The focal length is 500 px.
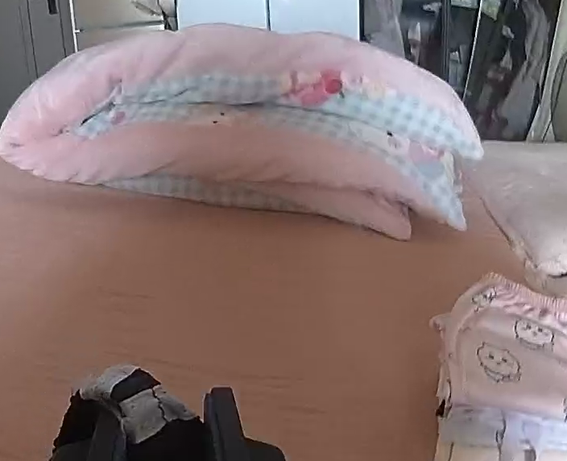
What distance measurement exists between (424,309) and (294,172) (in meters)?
0.324

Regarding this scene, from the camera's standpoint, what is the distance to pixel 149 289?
0.697 m

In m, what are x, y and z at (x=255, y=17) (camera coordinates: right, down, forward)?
(-0.080, -0.864, 1.901)

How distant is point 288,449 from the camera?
454 millimetres

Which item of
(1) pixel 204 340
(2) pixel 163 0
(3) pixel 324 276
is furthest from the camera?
(2) pixel 163 0

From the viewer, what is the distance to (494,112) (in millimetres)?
2108

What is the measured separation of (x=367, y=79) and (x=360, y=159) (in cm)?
14.0

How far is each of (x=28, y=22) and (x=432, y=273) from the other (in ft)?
8.429

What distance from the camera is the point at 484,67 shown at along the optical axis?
2007 millimetres

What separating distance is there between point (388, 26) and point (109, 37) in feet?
4.036

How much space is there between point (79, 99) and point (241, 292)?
49.5cm

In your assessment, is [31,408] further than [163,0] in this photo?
No

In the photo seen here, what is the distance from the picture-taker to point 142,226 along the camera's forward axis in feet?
2.887

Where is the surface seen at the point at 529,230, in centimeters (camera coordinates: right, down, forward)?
(46.2, -1.0, 85.1)

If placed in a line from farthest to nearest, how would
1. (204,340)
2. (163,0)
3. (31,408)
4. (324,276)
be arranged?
(163,0)
(324,276)
(204,340)
(31,408)

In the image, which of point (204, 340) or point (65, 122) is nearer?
point (204, 340)

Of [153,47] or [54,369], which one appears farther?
[153,47]

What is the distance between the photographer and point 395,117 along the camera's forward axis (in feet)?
2.759

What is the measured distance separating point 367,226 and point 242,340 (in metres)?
0.370

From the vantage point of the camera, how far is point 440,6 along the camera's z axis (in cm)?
189.7

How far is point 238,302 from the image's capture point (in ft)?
2.220

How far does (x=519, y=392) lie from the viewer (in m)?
0.342

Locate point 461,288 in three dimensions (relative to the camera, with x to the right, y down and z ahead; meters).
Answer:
(0.277, 0.083, 0.734)
